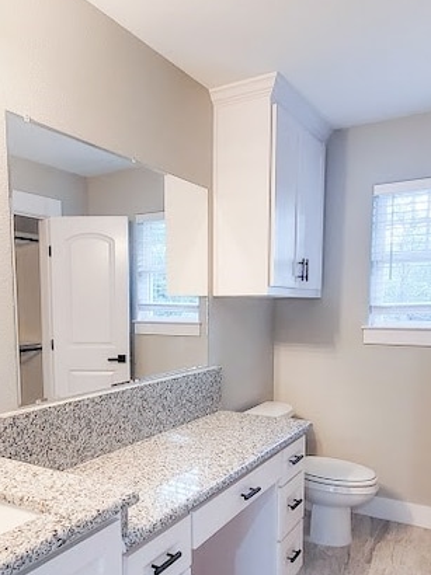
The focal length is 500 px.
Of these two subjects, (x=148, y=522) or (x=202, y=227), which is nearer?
(x=148, y=522)

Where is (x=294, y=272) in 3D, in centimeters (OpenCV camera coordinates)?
(41, -6, 267)

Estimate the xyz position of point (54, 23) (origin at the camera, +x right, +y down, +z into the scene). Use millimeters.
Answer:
(-523, -828, 1708)

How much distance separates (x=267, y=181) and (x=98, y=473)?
5.04 ft

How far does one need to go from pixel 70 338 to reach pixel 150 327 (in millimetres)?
444

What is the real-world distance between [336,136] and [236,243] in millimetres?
1156

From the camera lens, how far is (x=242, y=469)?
1640 mm

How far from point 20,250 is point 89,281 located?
33 centimetres

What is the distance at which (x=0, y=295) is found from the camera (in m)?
1.47

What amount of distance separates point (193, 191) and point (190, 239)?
227 mm

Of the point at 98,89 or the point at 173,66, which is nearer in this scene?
the point at 98,89

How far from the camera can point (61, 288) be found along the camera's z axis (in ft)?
5.60

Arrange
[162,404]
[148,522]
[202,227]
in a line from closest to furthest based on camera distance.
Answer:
[148,522], [162,404], [202,227]

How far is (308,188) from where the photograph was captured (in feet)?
9.36

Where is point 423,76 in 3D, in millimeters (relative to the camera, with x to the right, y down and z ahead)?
(952, -945, 2494)

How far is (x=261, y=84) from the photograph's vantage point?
2.44 metres

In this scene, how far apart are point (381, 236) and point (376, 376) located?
0.83 m

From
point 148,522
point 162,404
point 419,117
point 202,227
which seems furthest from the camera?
point 419,117

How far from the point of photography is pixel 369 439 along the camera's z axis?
2.97 metres

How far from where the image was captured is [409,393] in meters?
2.87

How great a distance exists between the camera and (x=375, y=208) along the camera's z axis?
120 inches

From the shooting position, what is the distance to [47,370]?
5.27 feet

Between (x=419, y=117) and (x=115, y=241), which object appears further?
(x=419, y=117)
